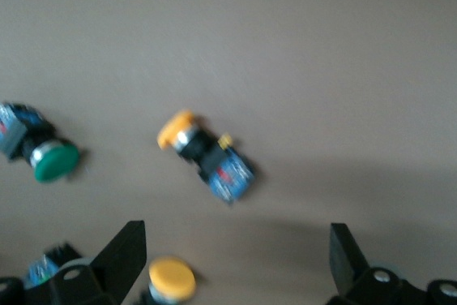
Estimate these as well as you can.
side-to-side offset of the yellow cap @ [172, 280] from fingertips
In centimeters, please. Left: 6.1cm.
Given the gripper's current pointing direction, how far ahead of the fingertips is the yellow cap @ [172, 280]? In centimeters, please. 8.1cm.
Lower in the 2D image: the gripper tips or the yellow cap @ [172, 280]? The yellow cap @ [172, 280].
